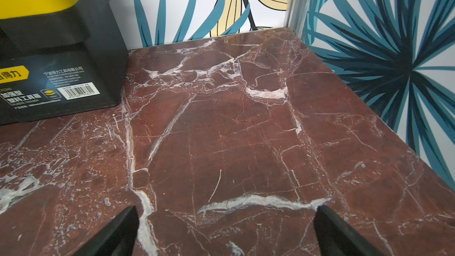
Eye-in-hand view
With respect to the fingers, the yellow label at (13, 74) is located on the left.
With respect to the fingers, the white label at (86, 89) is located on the left.
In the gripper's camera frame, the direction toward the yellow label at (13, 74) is up.
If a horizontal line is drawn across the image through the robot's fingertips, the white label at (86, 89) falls above it.
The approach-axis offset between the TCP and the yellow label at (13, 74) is 13 cm.
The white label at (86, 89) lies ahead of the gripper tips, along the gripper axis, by 16 cm.
